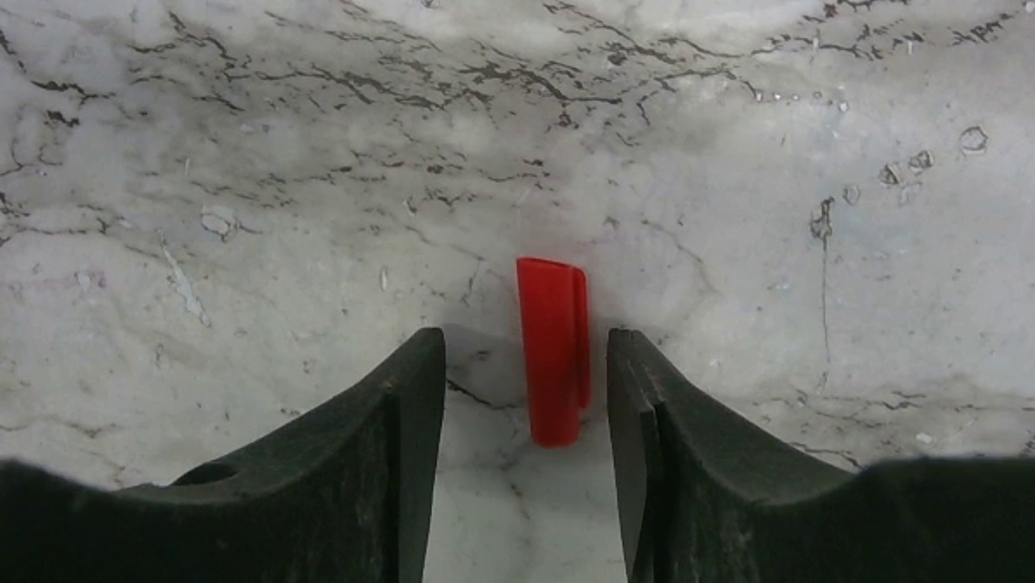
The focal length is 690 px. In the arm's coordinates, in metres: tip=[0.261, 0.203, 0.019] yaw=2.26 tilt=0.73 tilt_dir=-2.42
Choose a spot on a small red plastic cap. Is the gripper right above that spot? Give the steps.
Small red plastic cap: pixel (552, 288)
Going straight down, the gripper lands at: (526, 342)
Offset right in the picture ≈ 0.006 m
Offset up in the picture ≈ 0.012 m
Picture right, in the arm's axes = (cos(yaw), sin(yaw)) = (cos(2.26), sin(2.26)) = (-0.636, 0.772)
Picture up, in the arm's axes = (-sin(yaw), cos(yaw)) = (-0.772, -0.636)
Move = offset right * picture right + offset up * picture up = 0.006 * (-0.636, 0.772) + 0.012 * (-0.772, -0.636) = (-0.013, -0.003) m
Target = tip + move = (0.261, 0.203) + (-0.013, -0.003) = (0.248, 0.200) m
Length of the move = sqrt((-0.013)^2 + (-0.003)^2) = 0.013 m
Lined up (within 0.02 m)? 0.013 < 0.02, so yes
